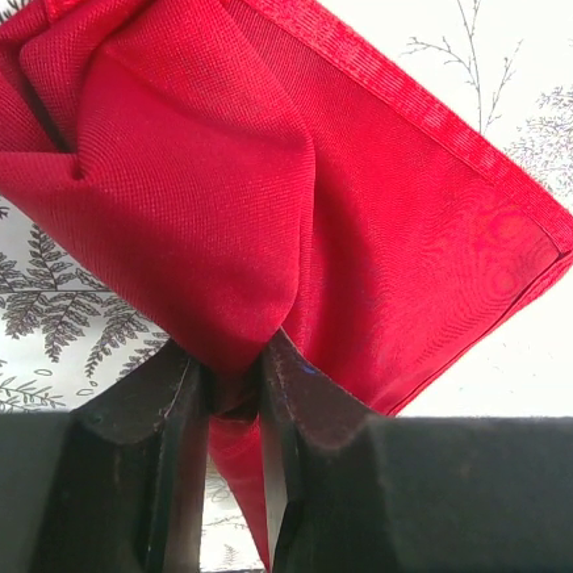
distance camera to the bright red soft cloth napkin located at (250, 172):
4.4 inches
